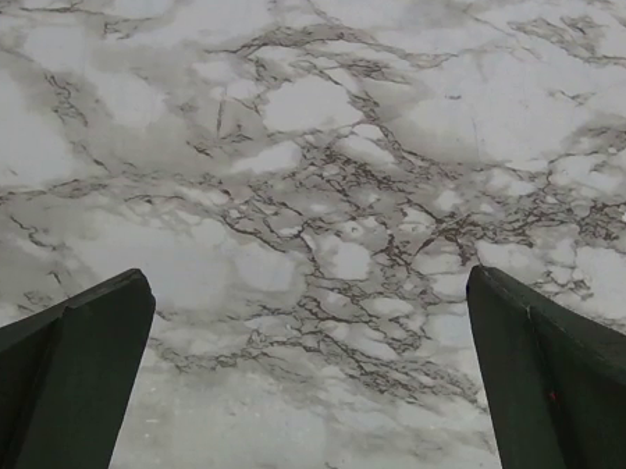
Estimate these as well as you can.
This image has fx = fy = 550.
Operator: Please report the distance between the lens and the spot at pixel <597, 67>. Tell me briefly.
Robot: Roughly 356 mm from the viewpoint.
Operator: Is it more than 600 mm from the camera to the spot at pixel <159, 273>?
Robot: no
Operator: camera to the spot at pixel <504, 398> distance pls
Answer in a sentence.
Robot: It's 121 mm away.
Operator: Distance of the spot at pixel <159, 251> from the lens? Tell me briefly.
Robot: 281 mm.
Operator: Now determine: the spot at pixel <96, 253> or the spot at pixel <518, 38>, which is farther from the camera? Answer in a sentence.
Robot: The spot at pixel <518, 38> sits farther back.
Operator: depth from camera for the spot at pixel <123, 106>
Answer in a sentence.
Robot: The depth is 309 mm.
